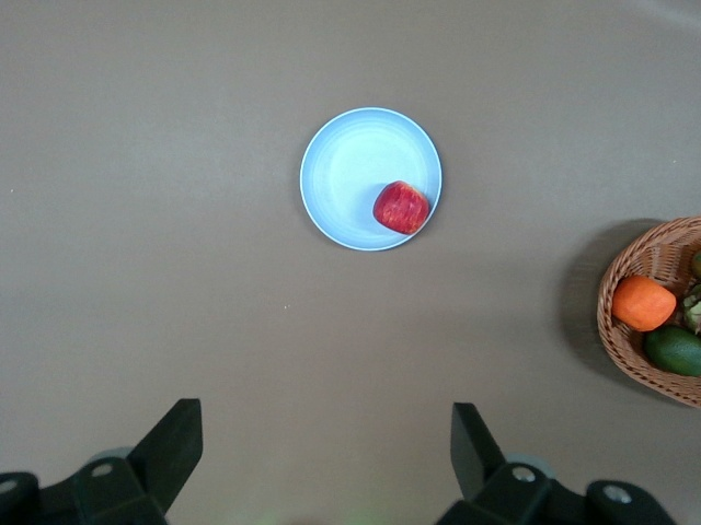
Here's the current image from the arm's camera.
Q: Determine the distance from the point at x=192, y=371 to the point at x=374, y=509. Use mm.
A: I get 374 mm.
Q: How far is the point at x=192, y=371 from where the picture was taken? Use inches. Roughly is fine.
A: It's roughly 27 in from the lens.
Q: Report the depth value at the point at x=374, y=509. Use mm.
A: That's 697 mm.
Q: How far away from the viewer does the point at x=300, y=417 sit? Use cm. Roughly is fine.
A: Around 68 cm.
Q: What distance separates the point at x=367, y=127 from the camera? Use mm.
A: 601 mm or so.
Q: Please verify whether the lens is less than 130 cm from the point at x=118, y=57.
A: yes
